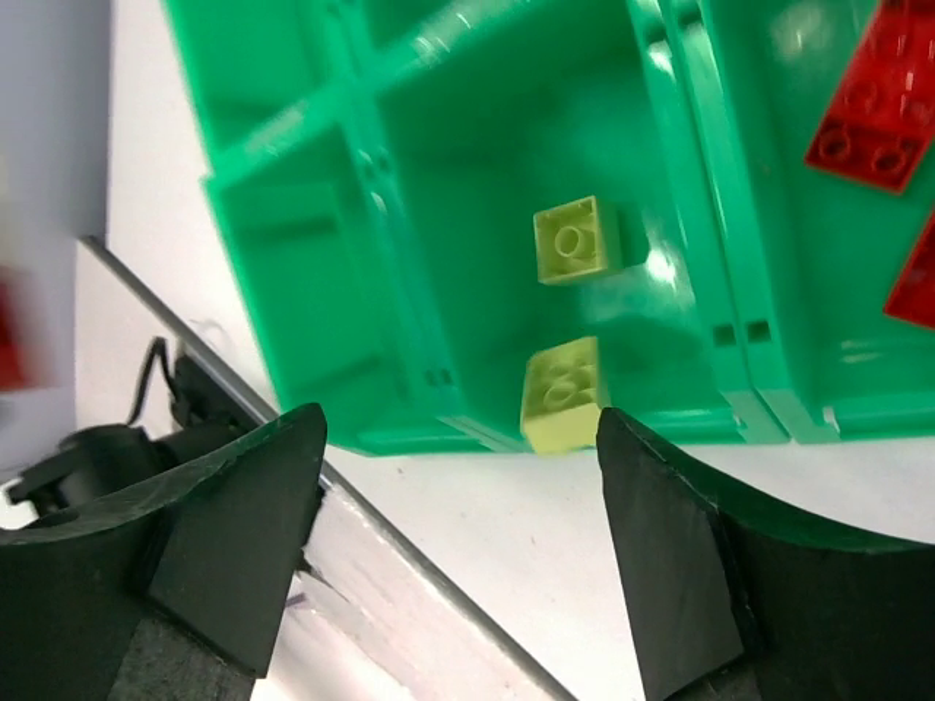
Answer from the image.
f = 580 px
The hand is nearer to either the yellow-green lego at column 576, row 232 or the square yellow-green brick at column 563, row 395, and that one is the square yellow-green brick.
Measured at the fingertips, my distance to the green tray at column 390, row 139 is 13 cm.
